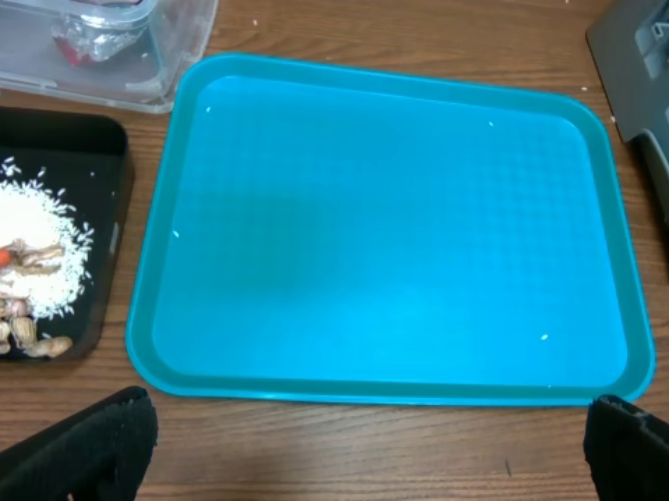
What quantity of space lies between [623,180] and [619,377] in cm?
20.1

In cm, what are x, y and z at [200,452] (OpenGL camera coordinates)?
(-9.1, -13.8, -31.4)

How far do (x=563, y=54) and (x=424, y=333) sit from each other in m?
0.368

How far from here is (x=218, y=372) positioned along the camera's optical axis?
1.089 ft

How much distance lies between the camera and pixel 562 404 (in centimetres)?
32.9

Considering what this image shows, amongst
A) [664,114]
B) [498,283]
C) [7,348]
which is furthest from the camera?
[664,114]

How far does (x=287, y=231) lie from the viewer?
0.376 meters

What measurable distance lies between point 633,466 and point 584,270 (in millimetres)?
357

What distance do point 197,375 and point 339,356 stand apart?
0.335 ft

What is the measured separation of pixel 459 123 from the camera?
435mm

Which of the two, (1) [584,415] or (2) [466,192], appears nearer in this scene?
(1) [584,415]

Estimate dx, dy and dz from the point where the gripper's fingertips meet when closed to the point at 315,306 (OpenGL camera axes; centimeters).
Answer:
(-2.1, -1.0, -26.0)

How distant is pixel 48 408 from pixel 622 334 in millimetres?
443

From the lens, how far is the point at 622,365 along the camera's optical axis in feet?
1.173

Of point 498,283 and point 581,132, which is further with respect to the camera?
point 581,132

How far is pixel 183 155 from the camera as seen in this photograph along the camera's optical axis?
0.391m

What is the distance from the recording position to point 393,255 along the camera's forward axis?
1.235 ft

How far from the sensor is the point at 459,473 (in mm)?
321

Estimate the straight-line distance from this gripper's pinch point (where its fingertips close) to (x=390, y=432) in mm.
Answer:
256

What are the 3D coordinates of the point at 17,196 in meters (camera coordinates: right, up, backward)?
(-0.243, 0.041, -0.367)

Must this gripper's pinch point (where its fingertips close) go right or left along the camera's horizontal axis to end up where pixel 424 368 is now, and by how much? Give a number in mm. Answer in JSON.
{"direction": "right", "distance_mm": 63}

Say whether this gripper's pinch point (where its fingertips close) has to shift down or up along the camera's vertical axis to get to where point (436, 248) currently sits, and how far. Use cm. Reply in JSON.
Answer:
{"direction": "up", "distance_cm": 3.6}

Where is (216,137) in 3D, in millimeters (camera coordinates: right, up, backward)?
(-102, 99, -403)

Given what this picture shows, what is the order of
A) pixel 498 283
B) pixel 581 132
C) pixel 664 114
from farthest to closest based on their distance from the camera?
pixel 581 132 > pixel 664 114 > pixel 498 283

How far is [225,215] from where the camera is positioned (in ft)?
1.235

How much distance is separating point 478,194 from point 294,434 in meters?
0.257

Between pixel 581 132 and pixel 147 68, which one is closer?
pixel 147 68
